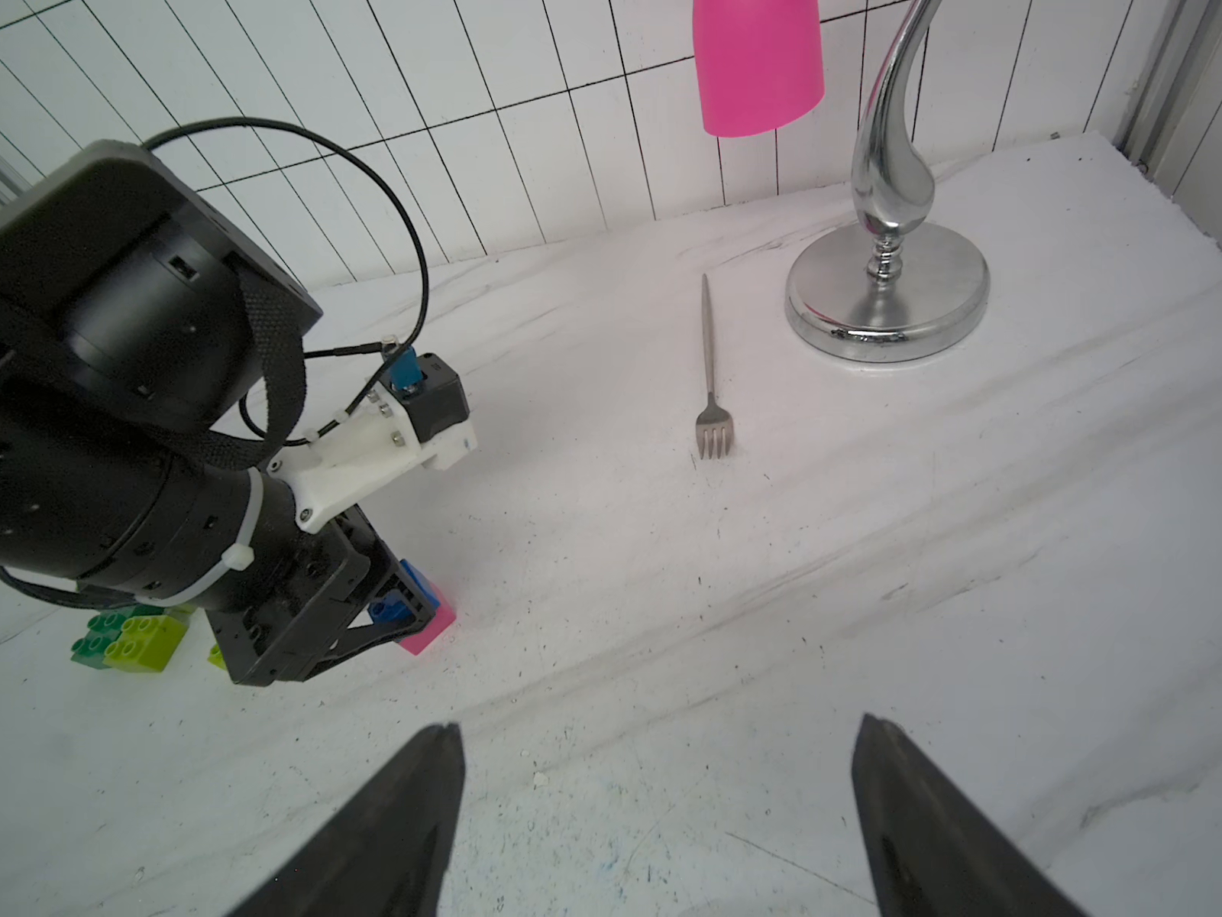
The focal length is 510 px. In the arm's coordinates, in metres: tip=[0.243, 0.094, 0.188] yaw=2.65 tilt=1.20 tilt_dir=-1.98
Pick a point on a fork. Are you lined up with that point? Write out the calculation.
Fork: at (712, 425)
Where the gripper would land if lowered vertically: (745, 867)
Offset right in the picture ≈ 0.004 m
Offset up in the picture ≈ 0.239 m
Picture right, in the arm's axes = (cos(yaw), sin(yaw)) = (cos(2.65), sin(2.65)) = (-0.882, 0.472)
Picture up, in the arm's axes = (-sin(yaw), cos(yaw)) = (-0.472, -0.882)
Move = offset right · picture right + offset up · picture up = 0.004 · (-0.882, 0.472) + 0.239 · (-0.472, -0.882) = (-0.116, -0.209) m
New position = tip + move = (0.243, 0.094) + (-0.116, -0.209) = (0.127, -0.115) m
Distance to move = √((-0.116)² + (-0.209)²) = 0.239 m
Lined up (within 0.02 m)? 0.239 ≥ 0.02, so no
